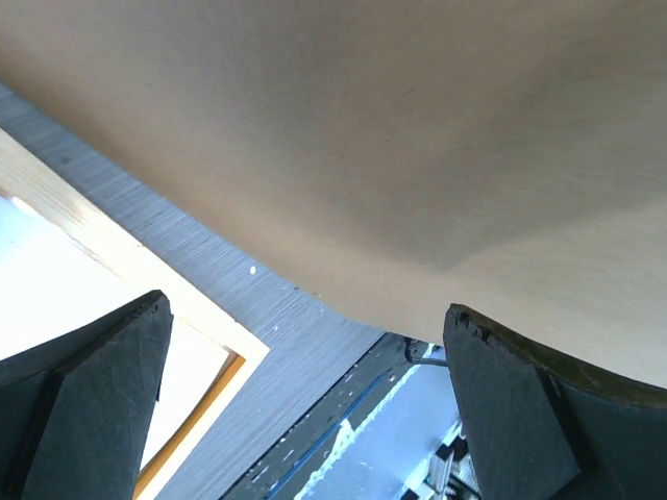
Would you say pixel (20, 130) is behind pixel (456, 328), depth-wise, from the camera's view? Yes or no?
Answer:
Yes
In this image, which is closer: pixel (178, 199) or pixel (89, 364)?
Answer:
It looks like pixel (89, 364) is nearer.
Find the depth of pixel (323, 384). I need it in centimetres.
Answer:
Maybe 41.7 cm.
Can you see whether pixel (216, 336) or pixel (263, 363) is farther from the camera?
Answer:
I think pixel (263, 363).
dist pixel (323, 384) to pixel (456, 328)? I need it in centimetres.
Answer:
Roughly 30.3 cm in a straight line.
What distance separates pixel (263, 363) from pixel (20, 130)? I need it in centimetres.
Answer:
About 22.2 cm, straight-line.
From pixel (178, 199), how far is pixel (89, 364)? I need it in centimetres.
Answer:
Approximately 12.7 cm.
